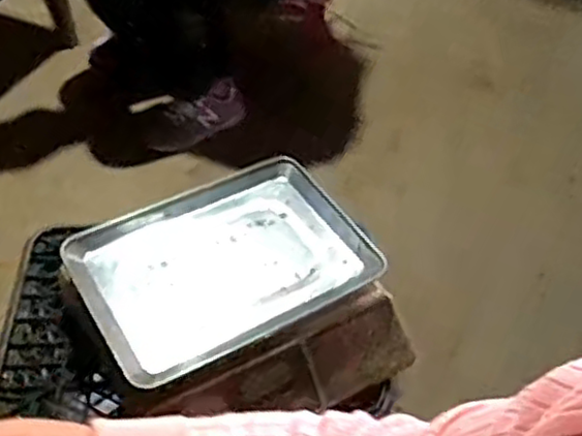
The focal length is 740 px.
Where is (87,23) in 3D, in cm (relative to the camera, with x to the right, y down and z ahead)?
(-48.3, -46.2, 176.3)

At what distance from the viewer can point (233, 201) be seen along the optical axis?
0.956 metres

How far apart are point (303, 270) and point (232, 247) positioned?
93 millimetres

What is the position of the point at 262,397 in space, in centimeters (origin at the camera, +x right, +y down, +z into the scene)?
(-3.3, 20.3, 83.7)

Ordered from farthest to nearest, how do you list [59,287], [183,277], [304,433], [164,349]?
[59,287]
[183,277]
[164,349]
[304,433]

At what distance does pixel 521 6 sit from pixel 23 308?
1394 millimetres

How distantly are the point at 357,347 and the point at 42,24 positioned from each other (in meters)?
1.335

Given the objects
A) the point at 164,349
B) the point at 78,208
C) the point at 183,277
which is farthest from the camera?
the point at 78,208

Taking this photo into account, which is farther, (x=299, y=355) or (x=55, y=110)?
(x=55, y=110)

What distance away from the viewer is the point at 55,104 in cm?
173.8

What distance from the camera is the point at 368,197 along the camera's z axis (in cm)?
151.4

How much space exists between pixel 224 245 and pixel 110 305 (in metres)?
0.156

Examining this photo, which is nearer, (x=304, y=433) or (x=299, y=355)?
(x=304, y=433)

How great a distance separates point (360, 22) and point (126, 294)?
1163 millimetres

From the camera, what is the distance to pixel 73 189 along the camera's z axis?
144.4 cm

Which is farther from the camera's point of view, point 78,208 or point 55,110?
point 55,110

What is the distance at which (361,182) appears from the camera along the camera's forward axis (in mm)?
1500

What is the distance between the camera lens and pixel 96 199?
146.2 cm

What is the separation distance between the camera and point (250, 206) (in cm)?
94.7

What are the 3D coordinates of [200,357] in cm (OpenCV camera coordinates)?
(-9.5, 14.6, 77.1)

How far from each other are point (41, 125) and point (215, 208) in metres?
0.990

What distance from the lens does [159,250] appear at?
0.896 meters

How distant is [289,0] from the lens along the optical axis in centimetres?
153.7
